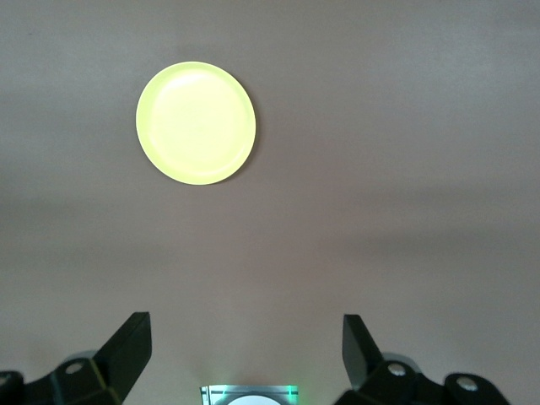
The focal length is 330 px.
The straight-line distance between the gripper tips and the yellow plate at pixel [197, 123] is 41.2 cm.
